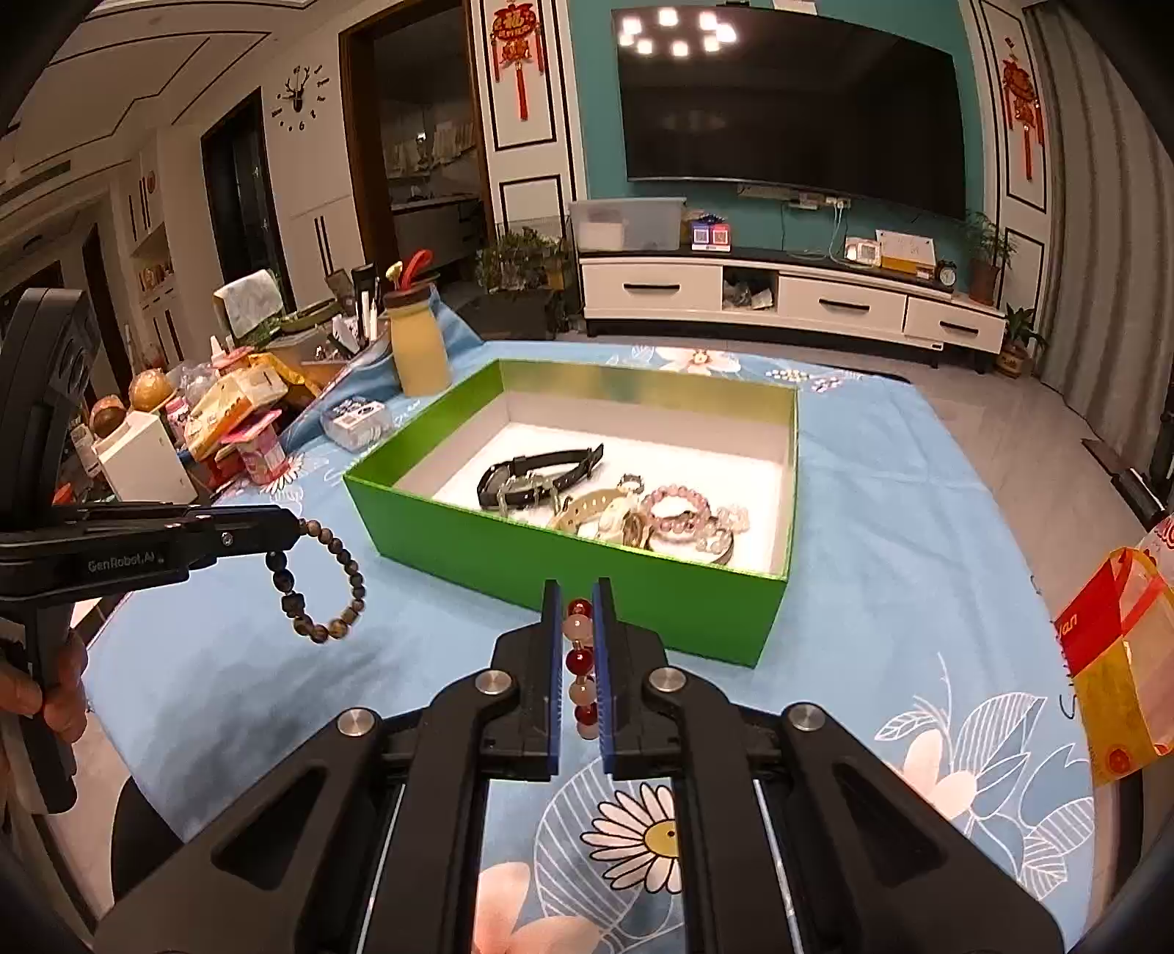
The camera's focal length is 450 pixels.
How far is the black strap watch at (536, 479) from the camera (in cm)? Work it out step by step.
Real size ~ 9.3 cm
Edges: (477, 489), (592, 470)
Size in pixels = sqrt((592 - 477)**2 + (489 - 470)**2) = 117 px
Distance = focal length * real size / size in pixels = 450 * 9.3 / 117 = 35.8 cm
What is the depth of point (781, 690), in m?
0.20
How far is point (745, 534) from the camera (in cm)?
29.8
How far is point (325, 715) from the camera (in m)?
0.20
